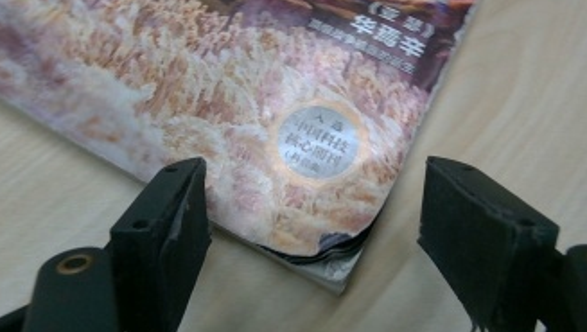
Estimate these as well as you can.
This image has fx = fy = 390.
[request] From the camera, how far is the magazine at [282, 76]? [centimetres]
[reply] Approx. 12.8 centimetres.
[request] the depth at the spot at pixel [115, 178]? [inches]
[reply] Approx. 5.6 inches.
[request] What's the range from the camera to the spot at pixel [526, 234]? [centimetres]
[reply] Approx. 6.8 centimetres.
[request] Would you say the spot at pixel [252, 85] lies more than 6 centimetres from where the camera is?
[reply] Yep.
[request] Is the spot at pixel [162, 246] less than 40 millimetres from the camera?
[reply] Nope.
